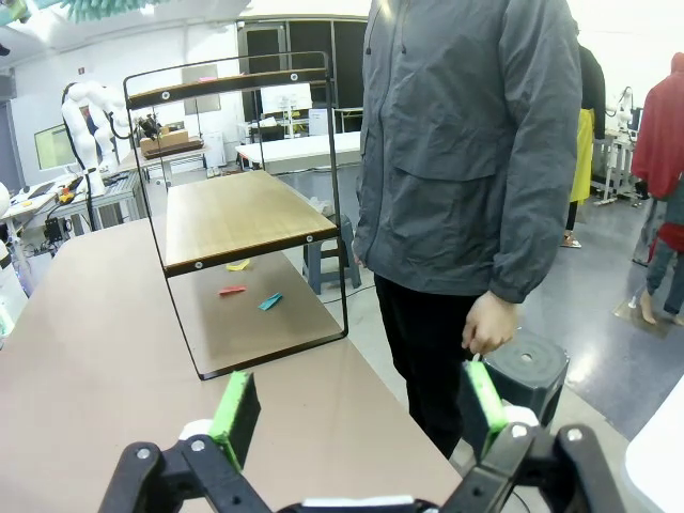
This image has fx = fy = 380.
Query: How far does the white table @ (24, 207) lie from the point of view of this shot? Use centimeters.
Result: 180.3 cm
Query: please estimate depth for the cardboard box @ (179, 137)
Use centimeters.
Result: 232.6 cm
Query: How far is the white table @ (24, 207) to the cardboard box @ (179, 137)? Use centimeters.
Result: 115.9 cm
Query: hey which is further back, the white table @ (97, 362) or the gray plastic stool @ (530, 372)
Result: the gray plastic stool
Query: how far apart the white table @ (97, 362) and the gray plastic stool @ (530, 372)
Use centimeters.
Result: 107.1 cm
